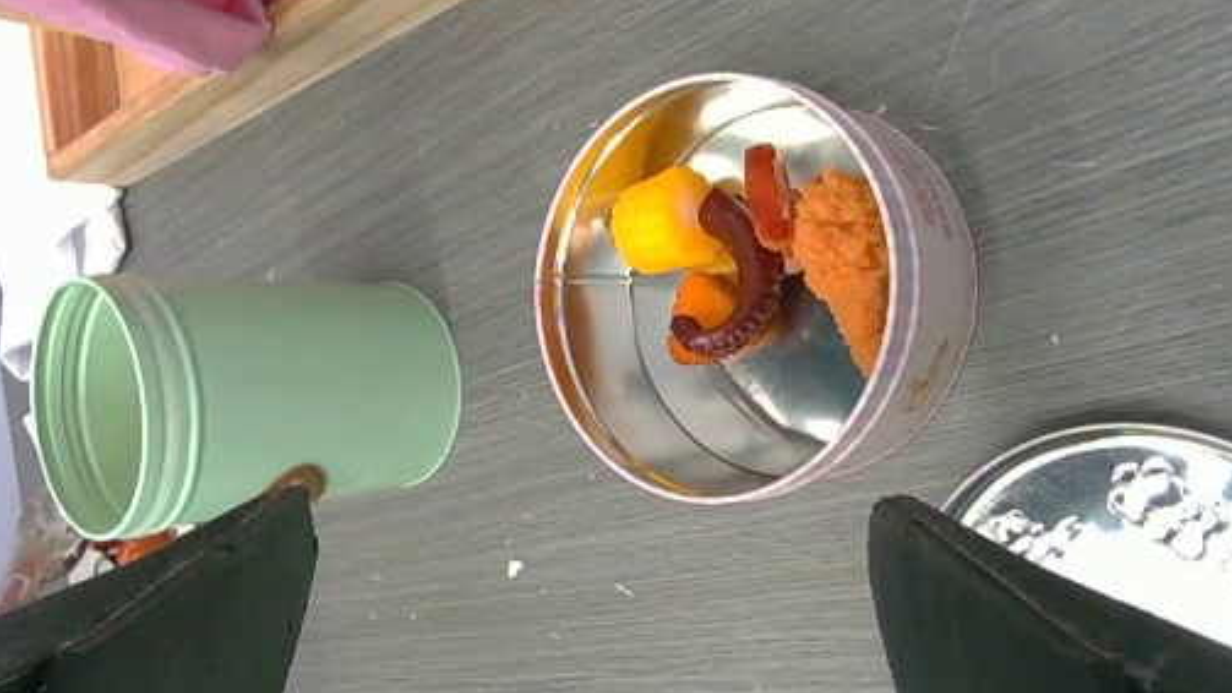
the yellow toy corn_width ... 3.2 cm.
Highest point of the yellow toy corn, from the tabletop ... 3.9 cm.
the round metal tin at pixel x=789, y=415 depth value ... 35.4 cm.
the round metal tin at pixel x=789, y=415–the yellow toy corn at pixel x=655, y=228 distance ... 8.4 cm.
